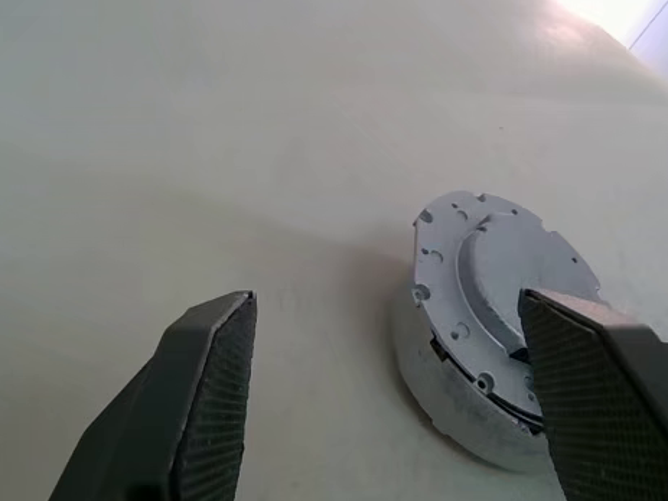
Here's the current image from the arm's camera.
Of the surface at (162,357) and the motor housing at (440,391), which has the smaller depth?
Looks like the surface at (162,357).

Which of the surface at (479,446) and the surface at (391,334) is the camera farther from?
Farther: the surface at (391,334)

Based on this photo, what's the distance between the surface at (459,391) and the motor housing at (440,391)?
Around 0.3 inches, point to point.

